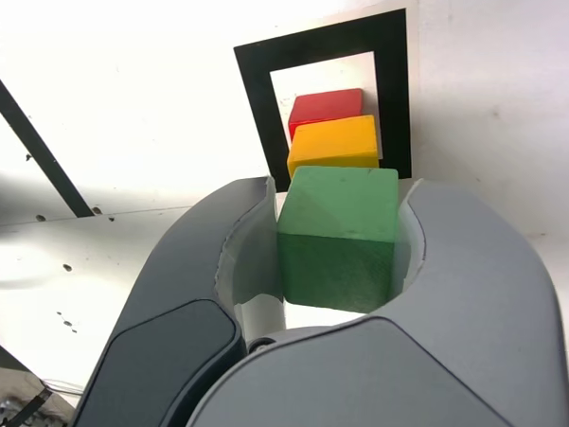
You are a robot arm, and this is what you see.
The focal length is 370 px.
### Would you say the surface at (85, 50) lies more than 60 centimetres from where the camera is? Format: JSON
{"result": false}

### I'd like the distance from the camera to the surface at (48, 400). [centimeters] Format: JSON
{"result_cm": 269.3}

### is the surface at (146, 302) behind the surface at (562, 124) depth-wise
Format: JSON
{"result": false}

